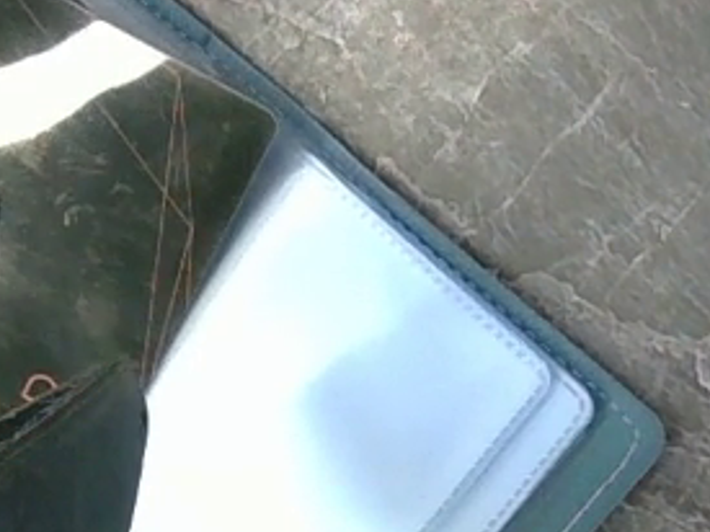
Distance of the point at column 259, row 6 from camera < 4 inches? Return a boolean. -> False
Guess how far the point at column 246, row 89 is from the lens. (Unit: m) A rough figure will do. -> Approximately 0.19 metres.
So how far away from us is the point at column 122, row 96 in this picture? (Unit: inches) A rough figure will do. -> About 7 inches from the camera.
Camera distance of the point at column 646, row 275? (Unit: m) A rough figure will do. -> Maybe 0.17 metres.
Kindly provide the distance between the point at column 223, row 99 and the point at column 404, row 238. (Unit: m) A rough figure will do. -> About 0.04 metres apart.
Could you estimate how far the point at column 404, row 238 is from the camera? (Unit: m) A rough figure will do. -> Roughly 0.17 metres from the viewpoint.
